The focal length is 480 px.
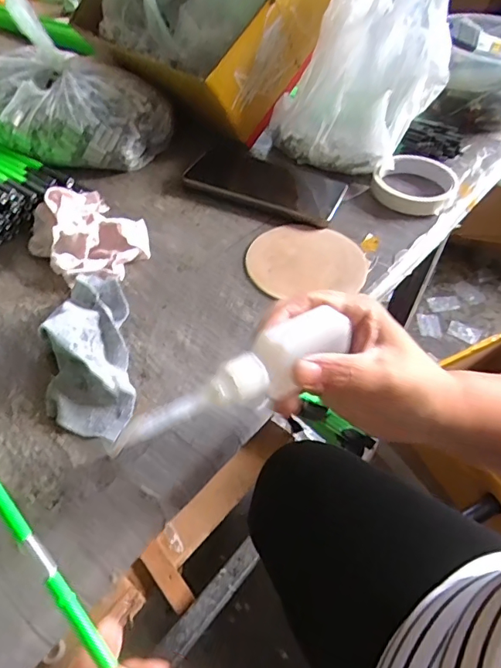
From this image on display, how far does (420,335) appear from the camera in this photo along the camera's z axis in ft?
4.462

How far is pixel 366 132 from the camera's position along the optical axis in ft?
1.647

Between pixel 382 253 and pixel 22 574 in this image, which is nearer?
pixel 22 574

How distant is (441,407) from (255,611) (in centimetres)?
84.8

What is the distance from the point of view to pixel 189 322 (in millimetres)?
388

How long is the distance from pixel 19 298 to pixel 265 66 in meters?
0.332

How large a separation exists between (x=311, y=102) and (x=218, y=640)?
0.943m

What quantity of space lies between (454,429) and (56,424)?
25.2cm

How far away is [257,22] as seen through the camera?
0.448m

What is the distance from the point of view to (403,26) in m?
0.489

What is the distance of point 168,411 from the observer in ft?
0.707

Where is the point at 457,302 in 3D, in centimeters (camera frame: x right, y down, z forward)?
(60.0, -9.1, 139.6)

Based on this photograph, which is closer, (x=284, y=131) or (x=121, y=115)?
(x=121, y=115)

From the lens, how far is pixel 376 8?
461 mm

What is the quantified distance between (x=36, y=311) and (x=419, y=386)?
294 mm

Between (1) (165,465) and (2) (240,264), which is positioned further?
(2) (240,264)

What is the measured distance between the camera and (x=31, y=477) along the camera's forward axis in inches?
11.84

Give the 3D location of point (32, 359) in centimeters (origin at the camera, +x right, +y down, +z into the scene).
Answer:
(-15.9, 1.9, 35.5)

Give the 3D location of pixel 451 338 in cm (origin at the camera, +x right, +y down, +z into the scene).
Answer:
(57.2, 1.2, 136.8)

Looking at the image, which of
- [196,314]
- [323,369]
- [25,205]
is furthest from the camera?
[25,205]

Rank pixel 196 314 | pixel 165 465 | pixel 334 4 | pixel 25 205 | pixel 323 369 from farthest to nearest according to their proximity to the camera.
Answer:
pixel 334 4 → pixel 25 205 → pixel 196 314 → pixel 165 465 → pixel 323 369

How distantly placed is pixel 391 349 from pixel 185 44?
41.7 cm

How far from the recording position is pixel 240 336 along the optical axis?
0.383 meters
